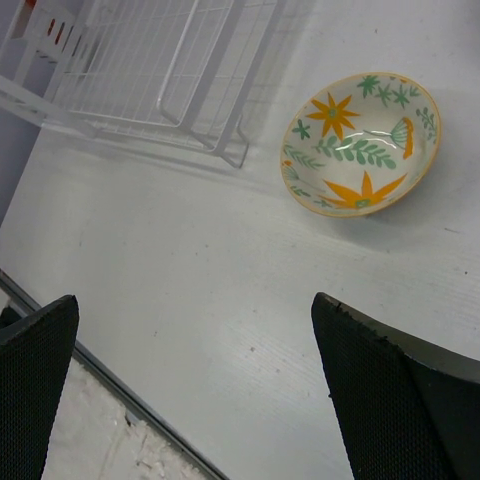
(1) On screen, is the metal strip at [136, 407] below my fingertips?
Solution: Yes
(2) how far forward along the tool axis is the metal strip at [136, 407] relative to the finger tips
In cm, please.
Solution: Approximately 5.9 centimeters
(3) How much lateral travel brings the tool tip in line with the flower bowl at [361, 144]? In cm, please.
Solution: Right: 14.4 centimeters
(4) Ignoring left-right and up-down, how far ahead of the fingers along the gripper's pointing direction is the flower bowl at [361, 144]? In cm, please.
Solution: Approximately 20.7 centimeters
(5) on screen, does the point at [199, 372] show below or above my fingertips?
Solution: Below
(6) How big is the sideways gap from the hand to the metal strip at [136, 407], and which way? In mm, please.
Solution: Left: 68 millimeters
